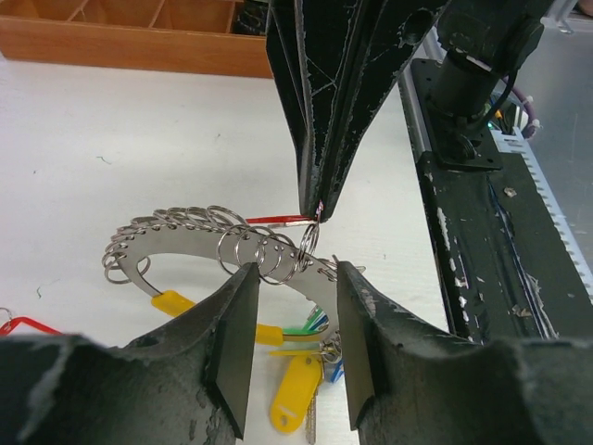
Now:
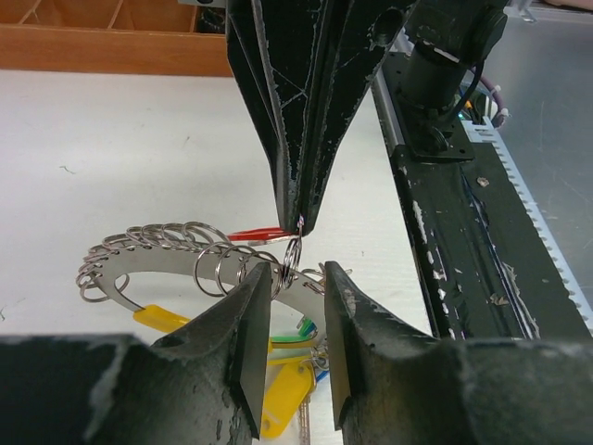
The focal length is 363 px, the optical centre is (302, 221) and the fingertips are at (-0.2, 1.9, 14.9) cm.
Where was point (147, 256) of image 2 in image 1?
[171, 236]
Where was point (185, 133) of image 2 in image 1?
[216, 129]
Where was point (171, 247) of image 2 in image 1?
[195, 227]
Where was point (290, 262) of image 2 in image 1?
[306, 247]
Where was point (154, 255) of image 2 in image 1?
[178, 235]
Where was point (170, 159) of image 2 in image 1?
[200, 154]
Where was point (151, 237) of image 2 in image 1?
[176, 217]
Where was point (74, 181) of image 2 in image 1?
[109, 170]
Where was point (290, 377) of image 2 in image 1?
[300, 369]
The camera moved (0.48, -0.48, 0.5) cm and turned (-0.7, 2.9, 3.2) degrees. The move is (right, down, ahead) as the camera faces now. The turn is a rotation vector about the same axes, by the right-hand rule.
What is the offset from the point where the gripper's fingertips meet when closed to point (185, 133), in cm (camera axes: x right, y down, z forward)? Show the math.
Same point in image 1: (216, 129)
Lens distortion: small
Without the rotation = (216, 129) rotated by (0.7, -2.9, -3.2) degrees = (191, 129)
Shift in x = 191 − 185 = 6 px, too small to triangulate
Depth ≈ 36.4 cm
Right of the camera ≈ -11.8 cm
Down from the camera ≈ -9.0 cm
From the fingertips = (right, down, depth) − fingertips = (-11.8, -9.0, 36.4) − (-0.2, 1.9, 14.9) = (-11.6, -10.9, 21.5) cm
Would closing now pinch that exact spot? no
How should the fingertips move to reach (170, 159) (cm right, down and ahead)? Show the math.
Same point in image 1: (200, 154)
Lens distortion: small
Without the rotation = (200, 154) rotated by (0.7, -2.9, -3.2) degrees = (176, 155)
Shift in x = 176 − 170 = 6 px, too small to triangulate
Depth ≈ 34.0 cm
Right of the camera = (x − centre x) × depth ÷ focal length = (170 − 302) × 34.0 ÷ 363 = -12.4 cm
Down from the camera = (y − centre y) × depth ÷ focal length = (159 − 221) × 34.0 ÷ 363 = -5.8 cm
From the fingertips = (right, down, depth) − fingertips = (-12.4, -5.8, 34.0) − (-0.2, 1.9, 14.9) = (-12.2, -7.7, 19.1) cm
Would closing now pinch that exact spot? no
